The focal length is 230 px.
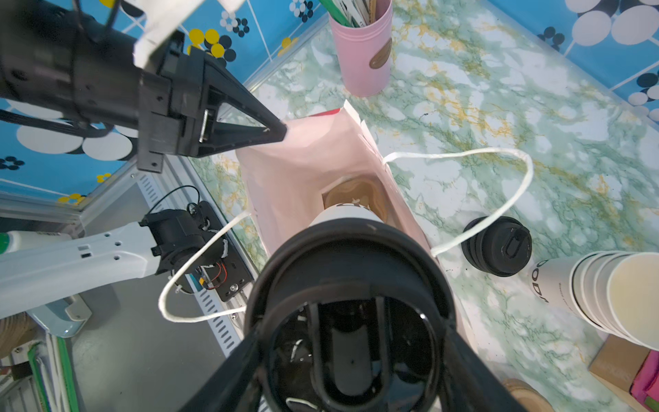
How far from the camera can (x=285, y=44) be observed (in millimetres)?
603

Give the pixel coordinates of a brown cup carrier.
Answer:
(356, 193)

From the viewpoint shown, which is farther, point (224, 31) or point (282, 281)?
point (224, 31)

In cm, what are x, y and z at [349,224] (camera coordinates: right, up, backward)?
(0.1, -0.9, -9.0)

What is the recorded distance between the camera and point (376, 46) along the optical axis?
385 millimetres

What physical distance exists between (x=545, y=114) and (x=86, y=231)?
1012 millimetres

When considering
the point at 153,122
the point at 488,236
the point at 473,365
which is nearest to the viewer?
the point at 473,365

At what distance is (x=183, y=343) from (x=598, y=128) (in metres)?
0.867

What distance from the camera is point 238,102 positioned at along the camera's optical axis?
0.590ft

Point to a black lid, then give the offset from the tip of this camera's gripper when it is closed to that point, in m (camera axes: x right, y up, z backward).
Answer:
(349, 256), offset (0.002, 0.031, 0.010)

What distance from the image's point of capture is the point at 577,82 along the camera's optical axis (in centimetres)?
43.6

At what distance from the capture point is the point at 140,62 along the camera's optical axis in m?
0.139

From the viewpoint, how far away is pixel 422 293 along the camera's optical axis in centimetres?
7.9

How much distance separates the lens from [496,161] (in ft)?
1.413

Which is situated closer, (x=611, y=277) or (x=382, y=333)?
(x=382, y=333)

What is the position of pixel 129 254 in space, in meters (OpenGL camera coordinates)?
(-0.291, -0.068, -0.304)

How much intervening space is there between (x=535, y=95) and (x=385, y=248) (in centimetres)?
53.4

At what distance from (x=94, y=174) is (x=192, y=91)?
632mm

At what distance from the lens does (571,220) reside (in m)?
0.393
